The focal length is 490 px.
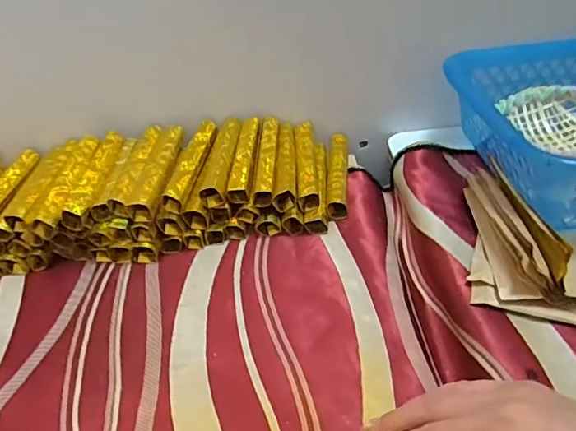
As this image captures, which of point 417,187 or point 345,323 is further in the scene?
point 417,187

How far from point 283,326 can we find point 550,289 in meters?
0.19

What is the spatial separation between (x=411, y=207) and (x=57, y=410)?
32.9 cm

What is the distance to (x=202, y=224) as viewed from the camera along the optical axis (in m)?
0.45

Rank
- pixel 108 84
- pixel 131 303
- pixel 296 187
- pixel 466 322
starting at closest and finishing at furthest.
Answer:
pixel 466 322 < pixel 131 303 < pixel 296 187 < pixel 108 84

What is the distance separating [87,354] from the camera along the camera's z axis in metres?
0.37

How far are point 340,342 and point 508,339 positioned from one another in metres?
0.11

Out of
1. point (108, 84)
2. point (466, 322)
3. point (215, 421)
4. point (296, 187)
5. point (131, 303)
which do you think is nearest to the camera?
point (215, 421)

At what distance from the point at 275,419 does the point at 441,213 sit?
23.6cm

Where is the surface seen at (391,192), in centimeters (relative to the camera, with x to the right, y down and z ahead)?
(11.1, -2.5, 52.7)

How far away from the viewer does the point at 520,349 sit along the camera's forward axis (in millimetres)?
321

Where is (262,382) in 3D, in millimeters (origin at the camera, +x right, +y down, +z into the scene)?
(-17, 113, 330)

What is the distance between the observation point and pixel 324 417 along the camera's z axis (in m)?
0.31

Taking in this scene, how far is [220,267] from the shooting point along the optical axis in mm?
428

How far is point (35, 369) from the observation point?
362 millimetres

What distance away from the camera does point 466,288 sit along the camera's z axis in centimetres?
36.6

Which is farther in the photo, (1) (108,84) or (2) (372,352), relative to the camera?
(1) (108,84)

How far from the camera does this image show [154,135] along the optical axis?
51.0cm

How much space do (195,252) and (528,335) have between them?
0.914 feet

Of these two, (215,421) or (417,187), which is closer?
(215,421)

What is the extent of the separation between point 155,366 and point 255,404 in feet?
0.27

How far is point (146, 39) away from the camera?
605 millimetres

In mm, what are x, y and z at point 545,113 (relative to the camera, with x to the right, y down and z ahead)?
(267, -106, 510)
